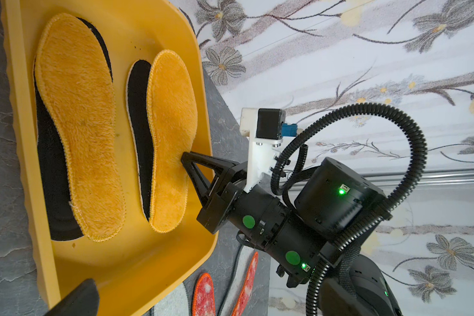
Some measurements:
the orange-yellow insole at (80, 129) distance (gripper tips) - 20.3cm
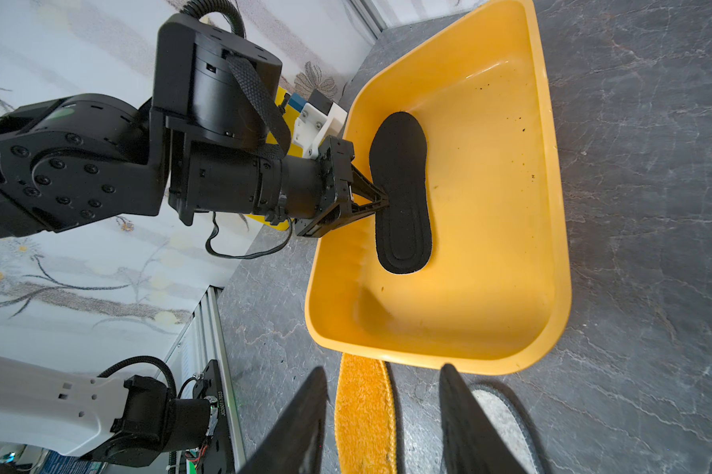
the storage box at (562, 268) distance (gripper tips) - 12.9cm
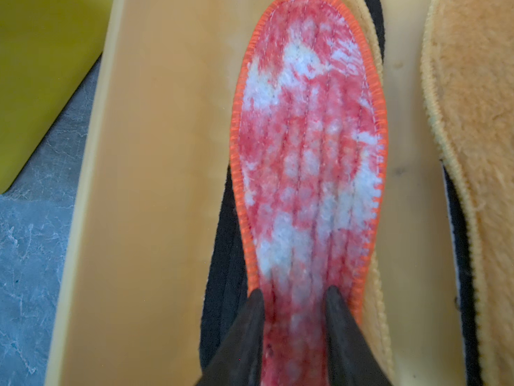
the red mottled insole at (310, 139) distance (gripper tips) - 6.3cm
